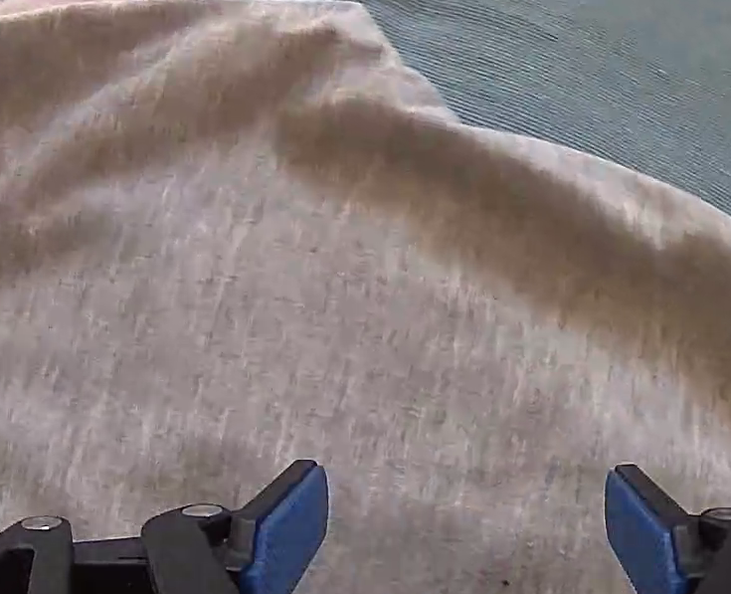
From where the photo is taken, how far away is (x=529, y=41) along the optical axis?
234 mm

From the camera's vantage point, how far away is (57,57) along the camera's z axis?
22.4 centimetres

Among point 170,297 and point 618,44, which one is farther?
point 618,44

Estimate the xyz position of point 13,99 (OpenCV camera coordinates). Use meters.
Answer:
(-0.120, -0.065, 0.223)

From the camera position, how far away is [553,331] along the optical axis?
193 millimetres

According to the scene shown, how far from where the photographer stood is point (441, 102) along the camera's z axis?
0.21m

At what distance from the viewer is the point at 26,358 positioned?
0.20 m

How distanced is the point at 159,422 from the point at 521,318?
0.331 feet

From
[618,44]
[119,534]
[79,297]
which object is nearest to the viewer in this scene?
[119,534]

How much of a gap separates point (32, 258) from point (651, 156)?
7.67 inches

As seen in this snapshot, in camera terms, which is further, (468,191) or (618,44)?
(618,44)

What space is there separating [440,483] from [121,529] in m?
0.09

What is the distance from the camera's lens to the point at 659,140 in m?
0.22

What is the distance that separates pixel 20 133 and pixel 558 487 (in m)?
0.20

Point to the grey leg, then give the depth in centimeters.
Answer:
(394, 301), 19.8 centimeters

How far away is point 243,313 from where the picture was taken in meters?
0.20

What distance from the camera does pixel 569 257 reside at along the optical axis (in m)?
0.20

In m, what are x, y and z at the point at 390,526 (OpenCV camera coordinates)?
(0.005, 0.058, 0.182)
